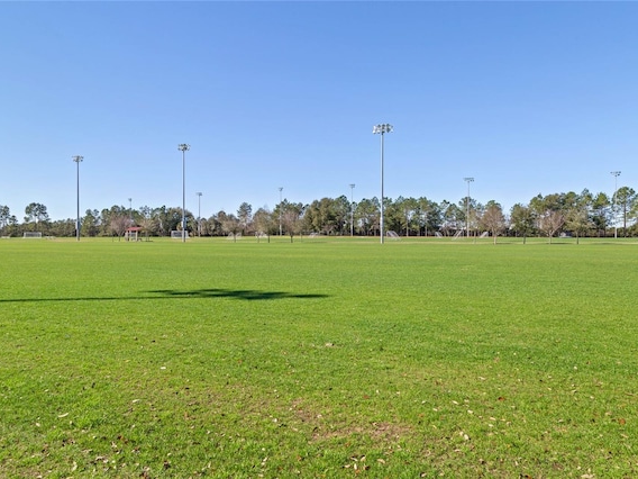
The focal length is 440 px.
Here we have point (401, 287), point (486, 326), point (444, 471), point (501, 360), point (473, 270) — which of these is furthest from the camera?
point (473, 270)

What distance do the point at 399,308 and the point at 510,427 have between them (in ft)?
21.2

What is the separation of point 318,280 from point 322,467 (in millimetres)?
13076

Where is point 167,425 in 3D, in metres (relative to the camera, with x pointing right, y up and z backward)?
(-1.50, -1.85, -4.35)

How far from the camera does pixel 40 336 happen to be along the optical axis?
7.83 meters

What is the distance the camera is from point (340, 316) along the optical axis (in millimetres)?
9814

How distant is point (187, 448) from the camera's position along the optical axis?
3.93 meters

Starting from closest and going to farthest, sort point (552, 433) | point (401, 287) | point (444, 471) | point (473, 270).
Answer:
point (444, 471) → point (552, 433) → point (401, 287) → point (473, 270)

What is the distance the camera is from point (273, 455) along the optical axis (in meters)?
3.81

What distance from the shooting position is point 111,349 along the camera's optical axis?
7.09 metres

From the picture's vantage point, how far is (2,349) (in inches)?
276

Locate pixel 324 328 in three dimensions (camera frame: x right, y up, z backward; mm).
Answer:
(99, -1749, -8554)

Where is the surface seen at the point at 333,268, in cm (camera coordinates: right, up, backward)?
(71, -147, -2228)

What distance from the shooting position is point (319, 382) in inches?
218

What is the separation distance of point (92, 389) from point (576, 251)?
146 ft

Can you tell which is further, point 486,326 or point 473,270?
point 473,270

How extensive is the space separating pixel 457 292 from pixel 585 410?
879cm

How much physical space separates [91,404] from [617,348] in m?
7.71

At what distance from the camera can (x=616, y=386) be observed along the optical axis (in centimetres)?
539

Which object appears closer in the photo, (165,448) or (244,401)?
(165,448)

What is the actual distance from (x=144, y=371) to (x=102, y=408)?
1235 millimetres

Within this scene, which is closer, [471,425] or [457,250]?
[471,425]

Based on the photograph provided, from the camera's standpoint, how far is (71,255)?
32718 mm
